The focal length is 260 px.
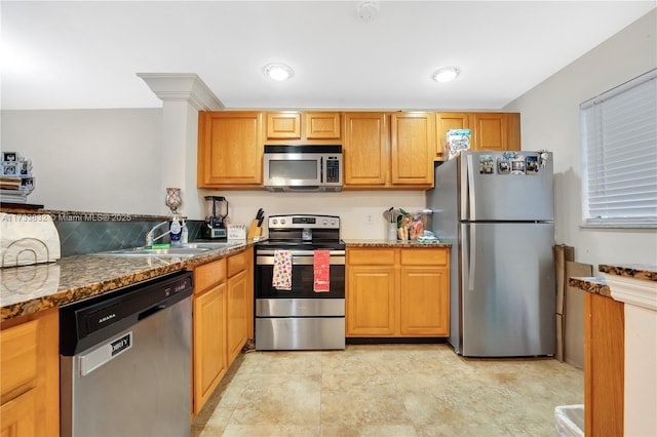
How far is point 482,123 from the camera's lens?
2682 mm

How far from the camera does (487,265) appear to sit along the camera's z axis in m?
2.09

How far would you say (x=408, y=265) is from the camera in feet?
7.70

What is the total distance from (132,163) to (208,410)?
9.23ft

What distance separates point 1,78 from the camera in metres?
2.50

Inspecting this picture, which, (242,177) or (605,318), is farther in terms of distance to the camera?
(242,177)

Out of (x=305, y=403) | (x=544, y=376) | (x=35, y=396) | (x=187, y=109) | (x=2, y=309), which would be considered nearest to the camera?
(x=2, y=309)

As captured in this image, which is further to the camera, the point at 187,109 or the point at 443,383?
the point at 187,109

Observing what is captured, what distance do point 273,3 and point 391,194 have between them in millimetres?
1981

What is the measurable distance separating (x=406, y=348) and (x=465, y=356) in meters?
0.46

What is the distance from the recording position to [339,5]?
157 cm

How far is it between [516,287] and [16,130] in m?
5.48

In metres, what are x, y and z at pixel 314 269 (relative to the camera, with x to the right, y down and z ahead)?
(-0.12, 0.43, 2.25)

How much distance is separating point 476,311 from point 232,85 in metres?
2.87

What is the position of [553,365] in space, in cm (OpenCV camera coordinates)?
(172, 113, 203)

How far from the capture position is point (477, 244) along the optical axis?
2.09 m

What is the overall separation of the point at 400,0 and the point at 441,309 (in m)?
2.28

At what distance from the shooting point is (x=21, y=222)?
98 centimetres

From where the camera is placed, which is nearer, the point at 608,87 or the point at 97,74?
the point at 608,87

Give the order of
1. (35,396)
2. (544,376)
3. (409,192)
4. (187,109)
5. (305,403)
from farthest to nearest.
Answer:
(409,192) → (187,109) → (544,376) → (305,403) → (35,396)

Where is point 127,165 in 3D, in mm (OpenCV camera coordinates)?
(-2324, -612, 3068)

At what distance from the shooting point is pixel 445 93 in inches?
102

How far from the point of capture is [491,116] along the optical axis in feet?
8.81
